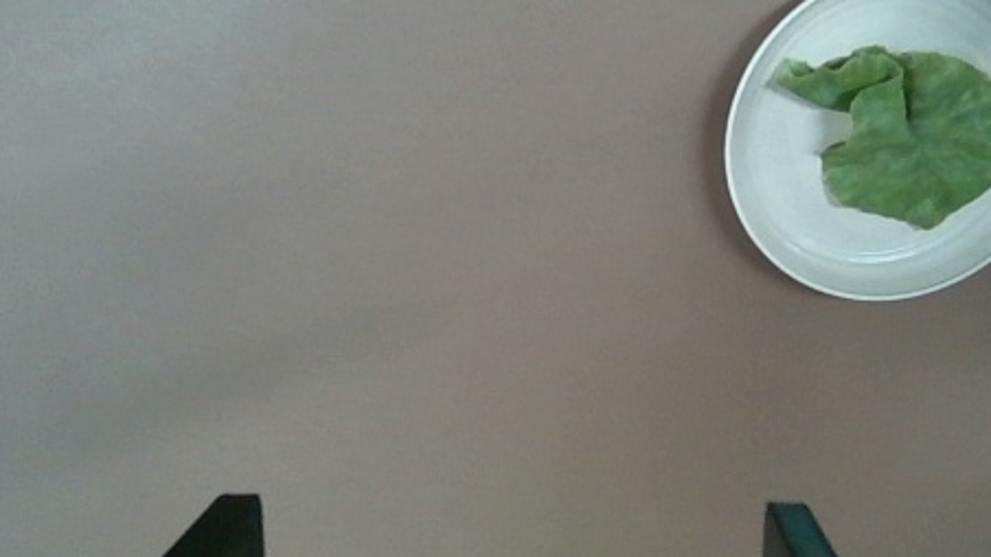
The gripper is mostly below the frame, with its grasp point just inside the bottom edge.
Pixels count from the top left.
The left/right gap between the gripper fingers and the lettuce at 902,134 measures twenty centimetres to the right.
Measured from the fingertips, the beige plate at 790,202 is thirty-nine centimetres away.
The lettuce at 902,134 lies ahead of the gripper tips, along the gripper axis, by thirty-three centimetres.
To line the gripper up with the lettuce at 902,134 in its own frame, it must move eight centimetres up.
